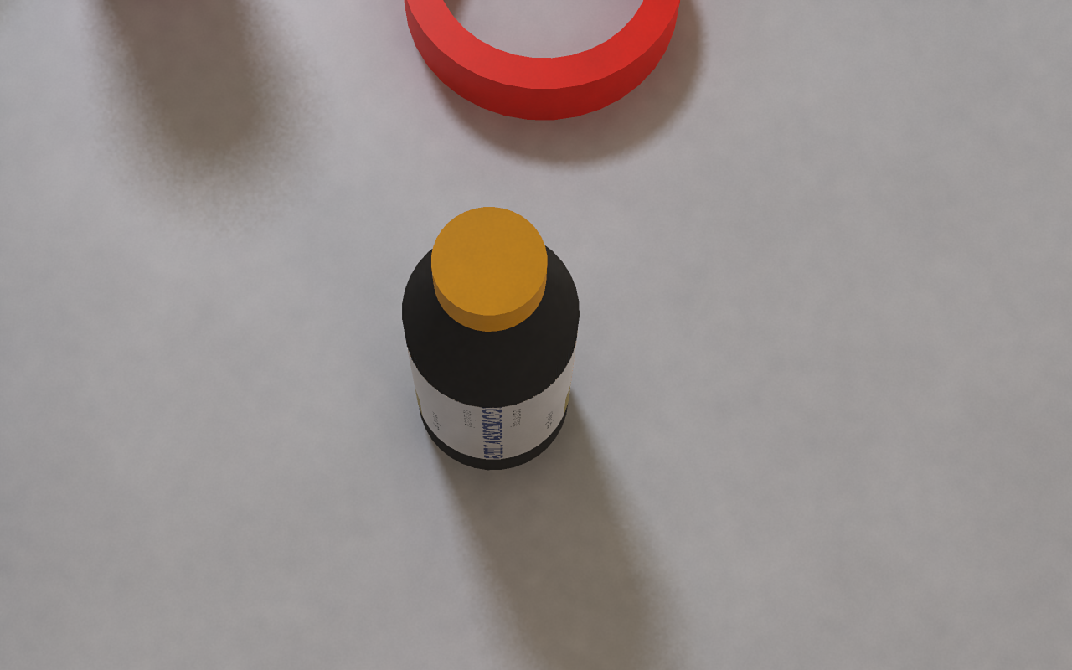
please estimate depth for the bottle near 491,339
I'd estimate 0.425 m.
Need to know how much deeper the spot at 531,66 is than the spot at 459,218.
It's 0.129 m farther away.
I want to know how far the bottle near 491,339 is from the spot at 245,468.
Best guess: 0.136 m.
